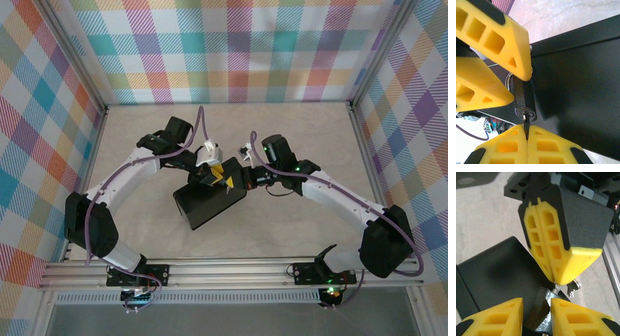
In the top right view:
Robot, how far are your fingertips from the key at (526, 124)?
=> 0.010 meters
